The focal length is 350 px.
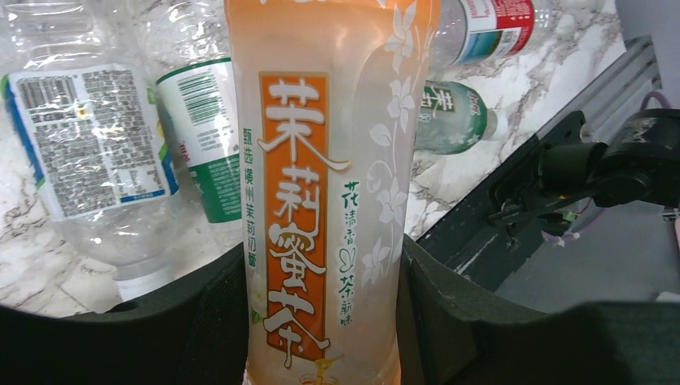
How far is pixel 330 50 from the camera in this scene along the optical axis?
0.261ft

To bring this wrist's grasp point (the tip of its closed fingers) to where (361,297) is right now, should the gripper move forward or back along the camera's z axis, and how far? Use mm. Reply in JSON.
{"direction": "back", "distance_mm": 47}

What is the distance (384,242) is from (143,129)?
14.9cm

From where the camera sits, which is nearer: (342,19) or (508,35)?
(342,19)

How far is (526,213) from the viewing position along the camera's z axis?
404 millimetres

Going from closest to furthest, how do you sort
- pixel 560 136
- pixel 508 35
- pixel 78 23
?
1. pixel 78 23
2. pixel 508 35
3. pixel 560 136

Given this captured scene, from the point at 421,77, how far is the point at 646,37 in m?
0.654

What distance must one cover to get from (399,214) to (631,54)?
626 mm

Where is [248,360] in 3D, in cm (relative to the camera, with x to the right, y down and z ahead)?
(-3.1, 5.4, 11.5)

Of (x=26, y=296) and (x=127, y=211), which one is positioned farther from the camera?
(x=26, y=296)

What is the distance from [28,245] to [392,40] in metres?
0.250

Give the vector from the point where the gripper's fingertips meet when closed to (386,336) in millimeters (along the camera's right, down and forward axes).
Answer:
(21, 27, -36)

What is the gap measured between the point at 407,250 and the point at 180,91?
157 millimetres

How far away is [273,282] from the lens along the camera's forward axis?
0.100 metres

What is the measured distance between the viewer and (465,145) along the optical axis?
0.989 feet

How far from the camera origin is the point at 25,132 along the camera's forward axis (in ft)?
0.524

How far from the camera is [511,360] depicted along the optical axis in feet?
0.162

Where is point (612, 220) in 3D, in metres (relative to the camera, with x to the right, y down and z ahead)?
(0.411, 0.036, 0.526)

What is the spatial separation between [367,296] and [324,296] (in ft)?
0.045

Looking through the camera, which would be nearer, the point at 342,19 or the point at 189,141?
the point at 342,19

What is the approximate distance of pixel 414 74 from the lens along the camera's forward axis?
0.305 feet

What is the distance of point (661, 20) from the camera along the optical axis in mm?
507

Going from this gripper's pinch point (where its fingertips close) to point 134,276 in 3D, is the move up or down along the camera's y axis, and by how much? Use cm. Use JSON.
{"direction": "down", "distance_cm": 2.7}

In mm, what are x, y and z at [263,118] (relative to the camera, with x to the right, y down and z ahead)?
(-20, -20, 88)

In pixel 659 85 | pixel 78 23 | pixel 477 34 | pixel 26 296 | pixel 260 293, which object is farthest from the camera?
pixel 659 85

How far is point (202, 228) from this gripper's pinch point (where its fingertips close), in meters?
0.145

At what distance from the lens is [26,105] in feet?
0.516
